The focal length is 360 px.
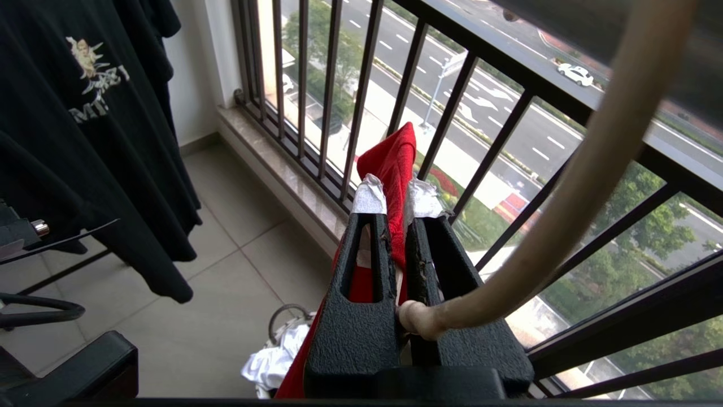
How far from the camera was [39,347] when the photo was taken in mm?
1258

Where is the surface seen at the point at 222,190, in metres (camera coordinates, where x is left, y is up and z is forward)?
(0.644, 0.058, 1.704)

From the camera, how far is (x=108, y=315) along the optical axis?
1341mm

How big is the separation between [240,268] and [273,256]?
138mm

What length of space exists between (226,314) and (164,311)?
0.228 metres

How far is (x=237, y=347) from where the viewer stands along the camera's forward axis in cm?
133.0

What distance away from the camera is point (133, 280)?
1.421 metres

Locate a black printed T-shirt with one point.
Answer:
(85,142)

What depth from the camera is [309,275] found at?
1.509 metres

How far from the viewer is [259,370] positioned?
987 millimetres

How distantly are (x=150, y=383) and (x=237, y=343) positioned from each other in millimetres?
298

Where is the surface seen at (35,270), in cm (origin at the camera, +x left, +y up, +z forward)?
(123.2, -25.5, 138.1)

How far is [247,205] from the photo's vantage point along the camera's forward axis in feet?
5.496

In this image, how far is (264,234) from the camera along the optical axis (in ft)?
5.255

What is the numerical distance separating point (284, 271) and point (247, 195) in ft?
1.404
